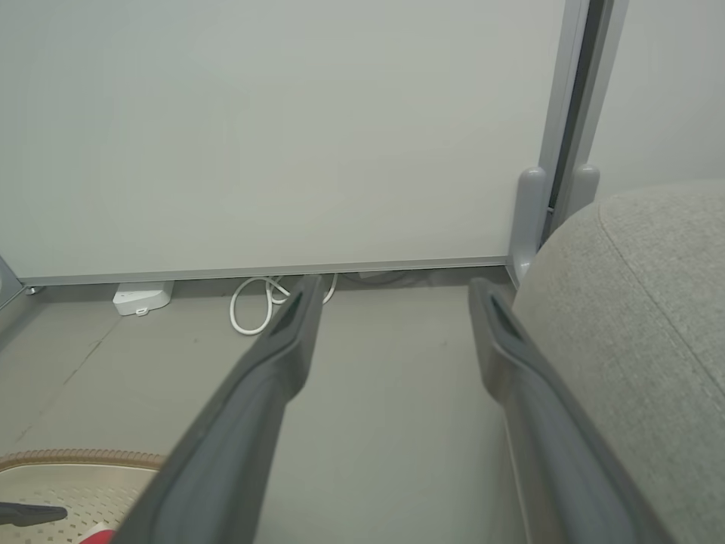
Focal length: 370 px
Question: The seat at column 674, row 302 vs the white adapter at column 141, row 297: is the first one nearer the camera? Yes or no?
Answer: Yes.

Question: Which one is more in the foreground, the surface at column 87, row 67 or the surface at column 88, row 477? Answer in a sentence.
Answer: The surface at column 88, row 477 is the nearer one.

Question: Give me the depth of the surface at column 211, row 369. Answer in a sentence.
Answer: It's 61.3 centimetres away.

